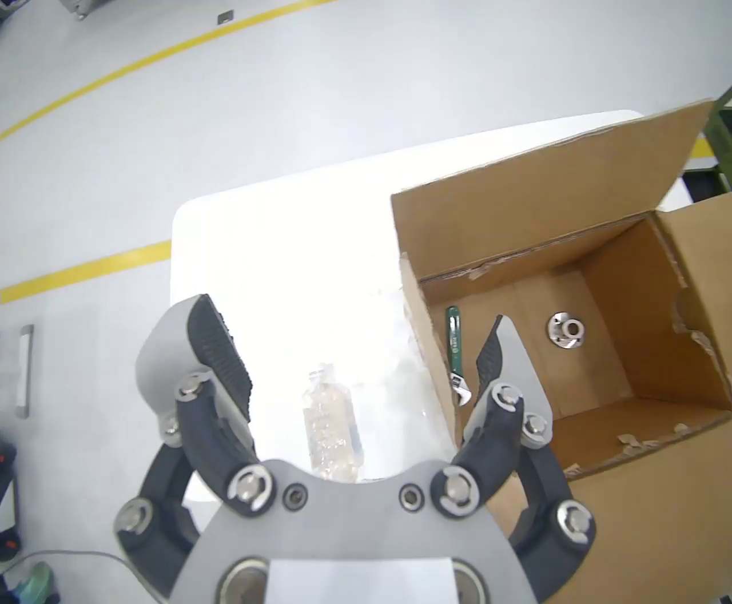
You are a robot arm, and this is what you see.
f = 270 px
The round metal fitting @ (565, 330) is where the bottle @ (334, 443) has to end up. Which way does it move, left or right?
right
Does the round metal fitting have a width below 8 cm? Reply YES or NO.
YES
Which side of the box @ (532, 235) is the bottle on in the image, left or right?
left
